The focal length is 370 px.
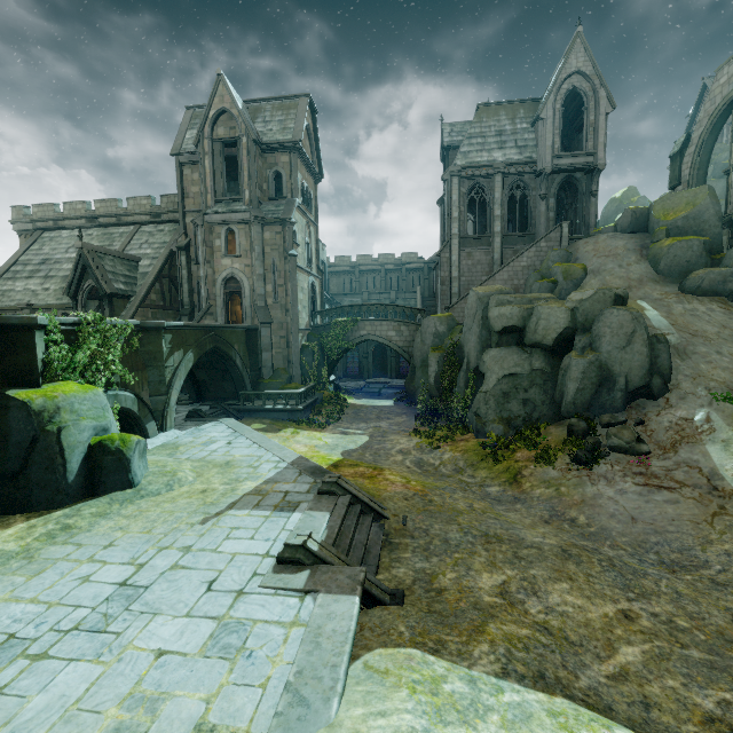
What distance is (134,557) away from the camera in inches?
289

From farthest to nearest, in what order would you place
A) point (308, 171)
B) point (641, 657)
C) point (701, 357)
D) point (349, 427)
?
point (308, 171) > point (349, 427) > point (701, 357) > point (641, 657)

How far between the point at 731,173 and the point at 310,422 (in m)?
28.8

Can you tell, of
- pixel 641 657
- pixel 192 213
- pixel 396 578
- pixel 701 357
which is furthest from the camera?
pixel 192 213

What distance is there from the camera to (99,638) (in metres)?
5.38

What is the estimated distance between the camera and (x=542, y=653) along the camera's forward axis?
586 cm

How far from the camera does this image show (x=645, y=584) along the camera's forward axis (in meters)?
7.75

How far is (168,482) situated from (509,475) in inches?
467

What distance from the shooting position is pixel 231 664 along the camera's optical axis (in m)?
4.90

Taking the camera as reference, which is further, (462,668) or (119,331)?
(119,331)

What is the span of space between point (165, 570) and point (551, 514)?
10665mm

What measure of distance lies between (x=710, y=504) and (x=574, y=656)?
305 inches

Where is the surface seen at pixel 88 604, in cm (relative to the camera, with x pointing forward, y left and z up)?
(607, 460, -393)

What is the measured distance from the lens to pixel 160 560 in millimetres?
7211

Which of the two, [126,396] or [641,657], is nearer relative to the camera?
[641,657]

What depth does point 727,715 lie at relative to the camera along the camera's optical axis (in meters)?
4.98

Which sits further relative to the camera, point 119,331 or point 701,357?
point 701,357

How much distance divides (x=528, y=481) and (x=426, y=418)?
32.1 ft

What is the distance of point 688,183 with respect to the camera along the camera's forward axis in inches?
978

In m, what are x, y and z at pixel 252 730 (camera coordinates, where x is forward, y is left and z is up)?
(4.09, 1.27, -4.05)

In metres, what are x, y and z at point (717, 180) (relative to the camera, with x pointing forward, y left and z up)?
(37.25, -35.68, 18.92)

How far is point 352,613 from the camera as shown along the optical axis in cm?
571

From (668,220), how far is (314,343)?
2416 centimetres
